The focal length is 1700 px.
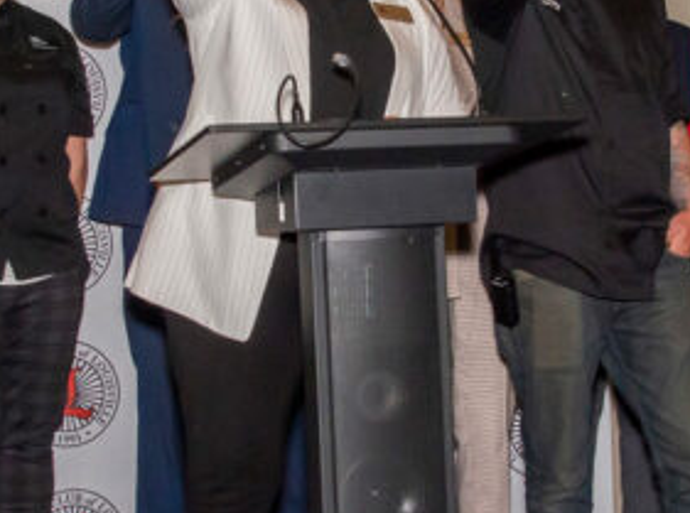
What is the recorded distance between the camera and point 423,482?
2254mm

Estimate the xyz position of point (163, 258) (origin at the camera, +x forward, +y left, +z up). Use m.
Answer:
(2.55, 0.27, 0.00)

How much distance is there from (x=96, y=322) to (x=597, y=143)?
157cm

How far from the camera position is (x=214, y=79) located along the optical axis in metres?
2.55

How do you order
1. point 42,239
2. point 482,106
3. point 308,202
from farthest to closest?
point 42,239
point 482,106
point 308,202

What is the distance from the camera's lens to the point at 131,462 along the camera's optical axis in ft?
13.7

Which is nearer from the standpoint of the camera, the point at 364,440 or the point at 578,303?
the point at 364,440

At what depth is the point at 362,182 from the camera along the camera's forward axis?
2.22 meters

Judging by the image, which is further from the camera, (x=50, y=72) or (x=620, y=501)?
(x=620, y=501)

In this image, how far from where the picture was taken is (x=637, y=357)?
10.3ft

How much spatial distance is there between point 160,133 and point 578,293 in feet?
3.68

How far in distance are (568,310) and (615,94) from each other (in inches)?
16.1

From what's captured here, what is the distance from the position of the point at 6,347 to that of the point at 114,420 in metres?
0.61

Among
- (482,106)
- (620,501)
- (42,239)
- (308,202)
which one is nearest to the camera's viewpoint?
(308,202)

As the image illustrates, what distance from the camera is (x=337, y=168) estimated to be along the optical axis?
2.20m

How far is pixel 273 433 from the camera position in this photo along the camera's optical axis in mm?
2570

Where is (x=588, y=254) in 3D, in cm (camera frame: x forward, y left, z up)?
(302, -43, 0)

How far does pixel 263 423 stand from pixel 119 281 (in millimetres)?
1665

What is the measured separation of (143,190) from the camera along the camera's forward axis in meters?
3.88

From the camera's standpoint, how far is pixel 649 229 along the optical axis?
3092 mm

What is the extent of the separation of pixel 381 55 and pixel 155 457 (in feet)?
5.16

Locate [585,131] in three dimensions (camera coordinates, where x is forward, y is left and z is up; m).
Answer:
(3.04, -0.43, 0.23)

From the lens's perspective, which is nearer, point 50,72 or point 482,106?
point 482,106
